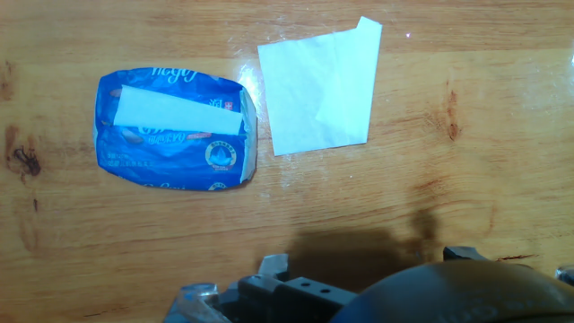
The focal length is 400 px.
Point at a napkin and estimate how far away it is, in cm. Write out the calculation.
Location: (317, 68)
Edges: (319, 36), (336, 146)
Size in the image = sqrt((336 - 319)^2 + (146 - 36)^2) = 111 px
Real size: about 11.5 cm
Distance from the camera = focal length * real size / size in the image = 400 * 11.5 / 111 = 41.4 cm
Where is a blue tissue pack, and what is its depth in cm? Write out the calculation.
Location: (176, 117)
Edges: (93, 124), (255, 133)
Size in the image = sqrt((255 - 93)^2 + (133 - 124)^2) = 162 px
Real size: about 15.0 cm
Distance from the camera = focal length * real size / size in the image = 400 * 15.0 / 162 = 37.0 cm
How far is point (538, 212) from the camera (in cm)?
42.7
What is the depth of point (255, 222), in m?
0.429
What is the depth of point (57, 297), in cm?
43.3
